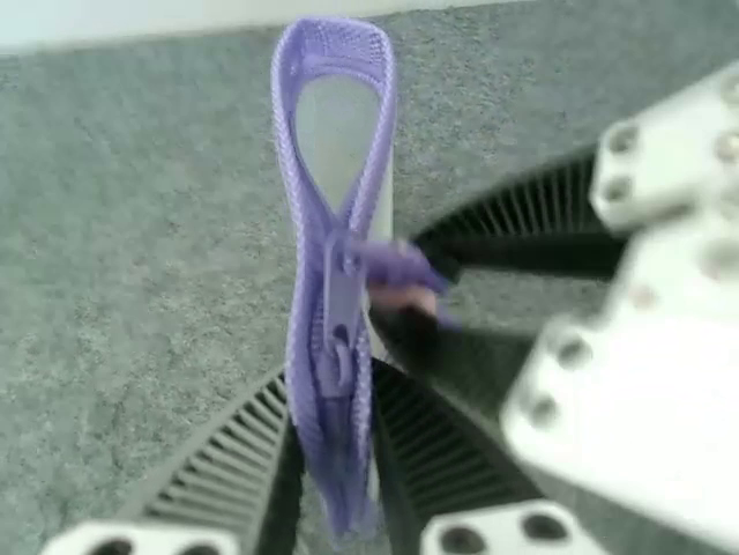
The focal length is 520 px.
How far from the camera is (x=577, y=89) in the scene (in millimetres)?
480

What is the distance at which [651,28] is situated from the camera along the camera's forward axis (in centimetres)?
54.5

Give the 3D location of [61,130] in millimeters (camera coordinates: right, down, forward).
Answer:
(-214, -104, 365)

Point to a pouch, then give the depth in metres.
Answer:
[313,254], 0.115 metres

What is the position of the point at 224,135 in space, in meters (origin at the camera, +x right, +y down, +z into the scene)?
(-0.106, -0.106, 0.387)

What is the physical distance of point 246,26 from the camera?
0.445 meters

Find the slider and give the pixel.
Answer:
(343, 278)

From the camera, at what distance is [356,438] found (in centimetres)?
11.1

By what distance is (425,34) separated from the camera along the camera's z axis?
1.578 ft

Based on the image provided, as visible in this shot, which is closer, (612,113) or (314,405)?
(314,405)

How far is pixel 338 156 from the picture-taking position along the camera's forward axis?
397mm

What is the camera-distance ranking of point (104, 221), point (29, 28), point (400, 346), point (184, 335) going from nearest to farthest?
point (400, 346) → point (184, 335) → point (104, 221) → point (29, 28)

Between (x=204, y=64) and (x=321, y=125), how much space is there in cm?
10.7

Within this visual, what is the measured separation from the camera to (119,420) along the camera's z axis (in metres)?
0.284

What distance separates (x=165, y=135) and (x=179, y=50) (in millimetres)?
91

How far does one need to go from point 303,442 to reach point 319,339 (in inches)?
0.83

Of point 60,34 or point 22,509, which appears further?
point 60,34

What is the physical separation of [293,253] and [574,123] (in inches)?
11.06

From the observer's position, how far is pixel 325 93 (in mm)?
425
